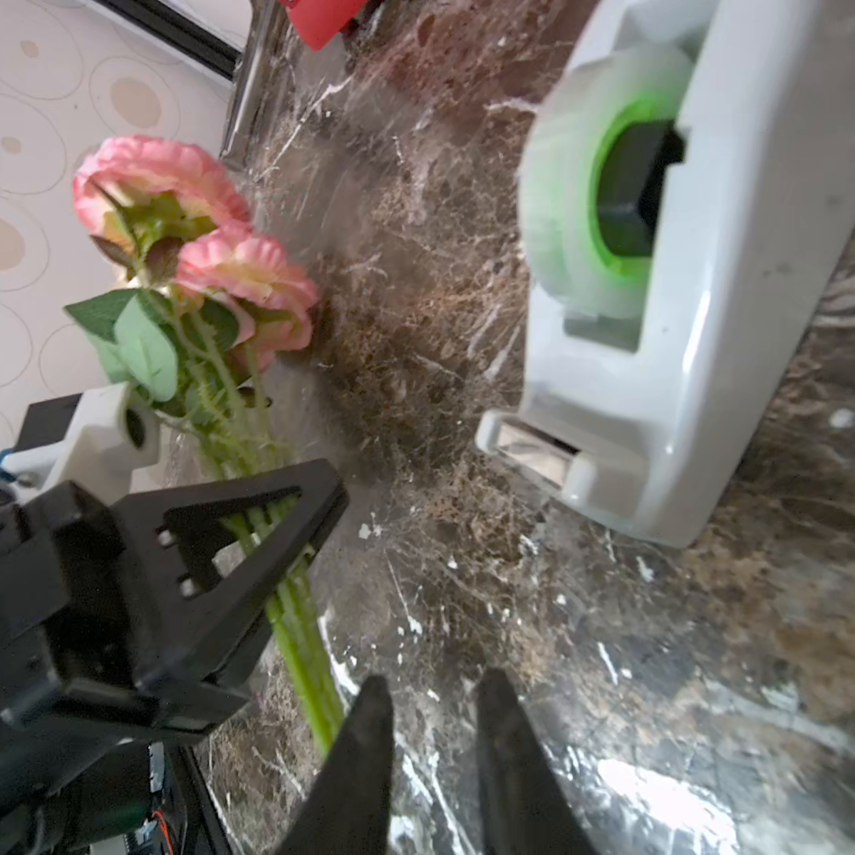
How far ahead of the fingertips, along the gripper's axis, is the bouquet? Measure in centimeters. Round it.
approx. 17cm

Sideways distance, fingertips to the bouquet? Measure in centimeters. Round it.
left by 11cm

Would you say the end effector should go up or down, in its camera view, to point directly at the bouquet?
up

